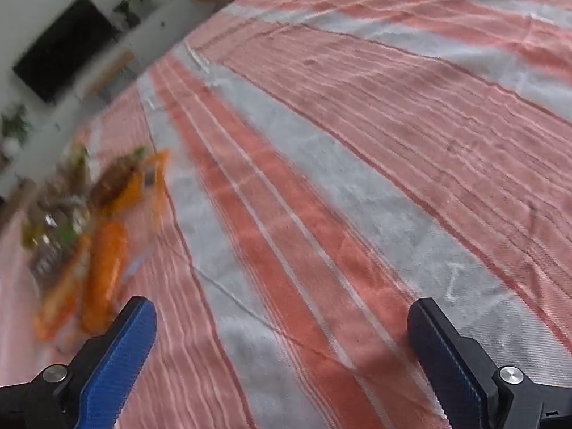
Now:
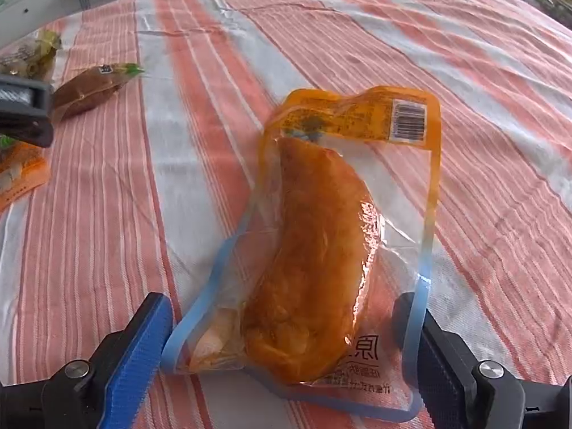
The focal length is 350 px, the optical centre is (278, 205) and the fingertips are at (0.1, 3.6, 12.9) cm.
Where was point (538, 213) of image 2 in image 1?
[492, 118]
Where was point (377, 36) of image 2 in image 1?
[327, 29]
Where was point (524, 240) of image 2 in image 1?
[480, 149]
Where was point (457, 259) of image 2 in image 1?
[412, 194]
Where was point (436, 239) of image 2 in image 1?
[391, 184]
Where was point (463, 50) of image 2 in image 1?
[403, 2]
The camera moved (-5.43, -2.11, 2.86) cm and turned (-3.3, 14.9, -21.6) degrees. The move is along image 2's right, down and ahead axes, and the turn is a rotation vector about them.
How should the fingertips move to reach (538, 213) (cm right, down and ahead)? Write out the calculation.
Same point in image 1: (492, 118)
Lens distortion: too large to triangulate
Estimated depth ≈ 14.0 cm
Right of the camera ≈ 13.1 cm
Down from the camera ≈ 0.4 cm
Offset = (right, down, depth) - fingertips = (13.1, 0.4, 14.0) - (0.1, 3.6, 12.9) = (13.0, -3.2, 1.1) cm
Between the fingers? no
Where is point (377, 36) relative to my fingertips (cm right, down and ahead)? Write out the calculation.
Same point in image 1: (327, 29)
Lens distortion: large, but it has little effect on this depth
Without the rotation = (327, 29) rotated by (3.3, -14.9, 21.6) degrees = (303, 22)
Disparity in x = 303 - 377 = -74 px
Pixels from centre = 303 - 278 = 25 px
Depth = (focal length · move right - pixels from centre · move ahead) / disparity = (350 · (-5.43) - 25 · 2.86) / (-74) = (-1900.5 - 71.5) / (-74) = -1972 / (-74) = 26.6 cm
Right of the camera ≈ 8.5 cm
Down from the camera ≈ -14.6 cm
Offset = (right, down, depth) - fingertips = (8.5, -14.6, 26.6) - (0.1, 3.6, 12.9) = (8.4, -18.2, 13.7) cm
Between the fingers? no
